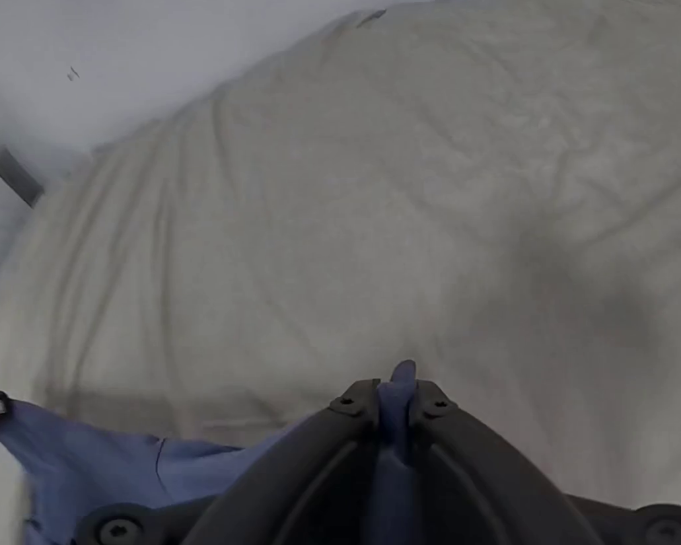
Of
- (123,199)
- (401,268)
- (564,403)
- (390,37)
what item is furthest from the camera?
(123,199)

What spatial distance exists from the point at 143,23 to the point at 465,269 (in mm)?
996

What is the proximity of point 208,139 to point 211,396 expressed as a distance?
482 mm

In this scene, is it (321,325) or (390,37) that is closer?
(321,325)

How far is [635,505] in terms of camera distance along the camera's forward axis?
0.510ft

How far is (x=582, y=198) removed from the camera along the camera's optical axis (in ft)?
0.867

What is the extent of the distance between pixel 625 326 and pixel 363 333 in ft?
0.654

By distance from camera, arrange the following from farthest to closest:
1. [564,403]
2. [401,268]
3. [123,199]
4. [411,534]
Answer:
1. [123,199]
2. [401,268]
3. [564,403]
4. [411,534]

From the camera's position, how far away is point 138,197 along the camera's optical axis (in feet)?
2.109

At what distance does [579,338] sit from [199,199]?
0.503 metres

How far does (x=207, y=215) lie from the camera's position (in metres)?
0.493

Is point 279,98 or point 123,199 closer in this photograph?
point 279,98

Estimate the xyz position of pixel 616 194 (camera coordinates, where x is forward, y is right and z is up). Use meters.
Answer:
(0.249, 0.228, 0.059)

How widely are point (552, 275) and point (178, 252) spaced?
438mm

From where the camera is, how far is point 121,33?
2.514 ft

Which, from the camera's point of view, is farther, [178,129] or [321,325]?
[178,129]

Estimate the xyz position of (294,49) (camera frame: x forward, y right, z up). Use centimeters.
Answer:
(73.1, -11.5, 48.8)

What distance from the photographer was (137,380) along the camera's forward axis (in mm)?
387

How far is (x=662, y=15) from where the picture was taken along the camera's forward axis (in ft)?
1.014

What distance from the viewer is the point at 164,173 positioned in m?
0.646

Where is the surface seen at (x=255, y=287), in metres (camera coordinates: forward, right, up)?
(0.382, -0.087, -0.016)

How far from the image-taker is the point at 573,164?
0.931 feet

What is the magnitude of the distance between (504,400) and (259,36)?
913 mm
